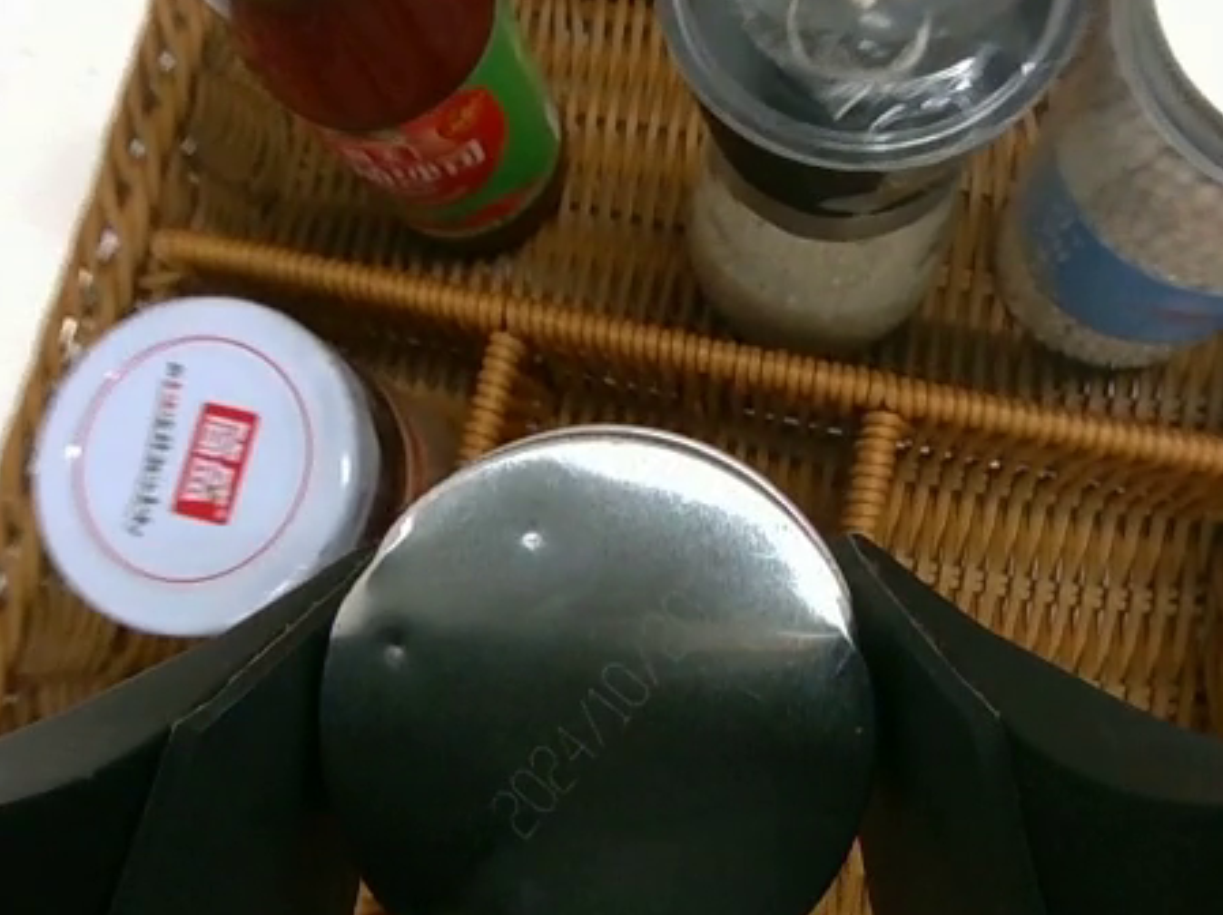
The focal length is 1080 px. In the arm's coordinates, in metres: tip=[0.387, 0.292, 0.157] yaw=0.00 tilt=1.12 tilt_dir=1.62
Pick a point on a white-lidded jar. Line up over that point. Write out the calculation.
White-lidded jar: at (213, 458)
Where the gripper would land: (614, 564)
Gap right in the image ≈ -0.076 m
Gap up in the image ≈ 0.024 m
Image right, in the arm's axes = (cos(yaw), sin(yaw)) = (cos(0.00), sin(0.00)) = (1.000, 0.000)
Image up, in the arm's axes = (-sin(yaw), cos(yaw)) = (0.000, 1.000)
Move = gap right × image right + gap up × image up = -0.076 × (1.000, 0.000) + 0.024 × (0.000, 1.000) = (-0.076, 0.024) m
Target = tip + move = (0.387, 0.292) + (-0.076, 0.024) = (0.311, 0.316) m
Distance to move = √((-0.076)² + 0.024²) = 0.080 m
Lined up already (within 0.02 m)? 0.080 ≥ 0.02, so no
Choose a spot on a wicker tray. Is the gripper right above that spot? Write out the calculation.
Wicker tray: at (1194, 526)
Where the gripper would land: (614, 564)
Gap right in the image ≈ 0.124 m
Gap up in the image ≈ 0.020 m
Image right, in the arm's axes = (cos(yaw), sin(yaw)) = (cos(0.00), sin(0.00)) = (1.000, 0.000)
Image up, in the arm's axes = (-sin(yaw), cos(yaw)) = (0.000, 1.000)
Move = gap right × image right + gap up × image up = 0.124 × (1.000, 0.000) + 0.020 × (0.000, 1.000) = (0.124, 0.020) m
Target = tip + move = (0.387, 0.292) + (0.124, 0.020) = (0.511, 0.312) m
Distance to move = √(0.124² + 0.020²) = 0.126 m
Lined up (within 0.02 m)? 0.126 ≥ 0.02, so no
